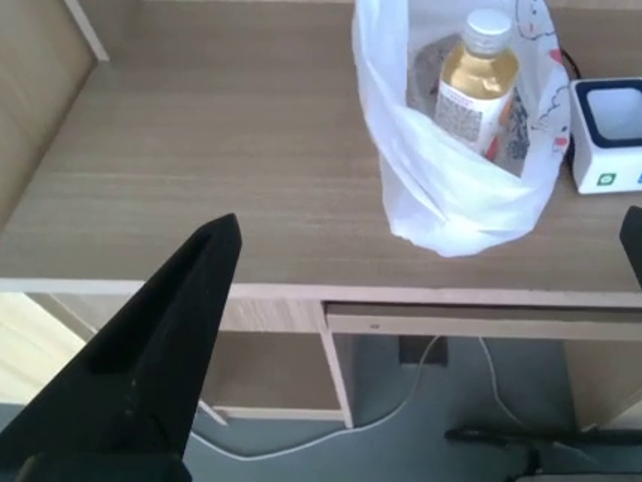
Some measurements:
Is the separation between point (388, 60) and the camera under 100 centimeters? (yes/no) Yes
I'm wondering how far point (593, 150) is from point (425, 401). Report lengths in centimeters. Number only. 75.7
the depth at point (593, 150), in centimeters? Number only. 47.0
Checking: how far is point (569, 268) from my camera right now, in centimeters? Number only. 45.9
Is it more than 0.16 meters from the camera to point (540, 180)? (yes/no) Yes
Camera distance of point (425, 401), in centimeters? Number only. 108.0
